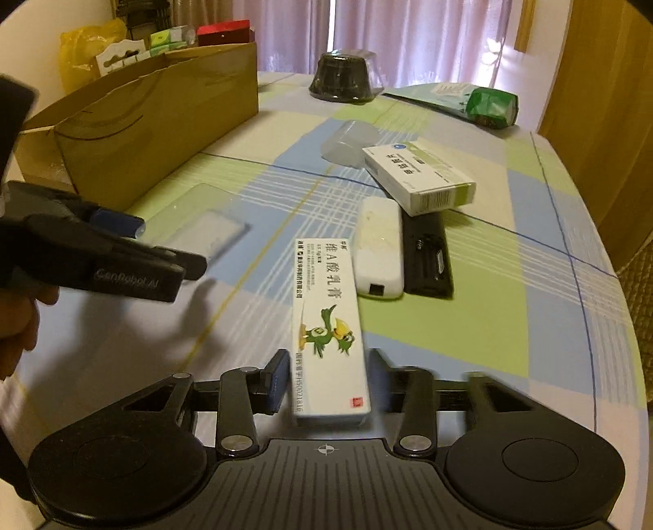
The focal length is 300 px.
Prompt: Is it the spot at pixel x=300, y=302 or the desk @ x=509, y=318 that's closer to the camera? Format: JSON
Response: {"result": "spot at pixel x=300, y=302"}

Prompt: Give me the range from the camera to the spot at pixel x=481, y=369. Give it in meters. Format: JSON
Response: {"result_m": 0.180}

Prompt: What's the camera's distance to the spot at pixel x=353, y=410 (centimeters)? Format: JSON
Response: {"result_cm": 11.6}

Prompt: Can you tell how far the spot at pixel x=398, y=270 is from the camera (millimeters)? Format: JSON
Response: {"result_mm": 212}

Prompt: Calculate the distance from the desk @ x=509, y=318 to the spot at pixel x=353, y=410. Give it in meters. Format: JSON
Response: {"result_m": 0.164}

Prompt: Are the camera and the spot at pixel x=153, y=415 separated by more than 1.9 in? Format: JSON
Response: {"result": true}

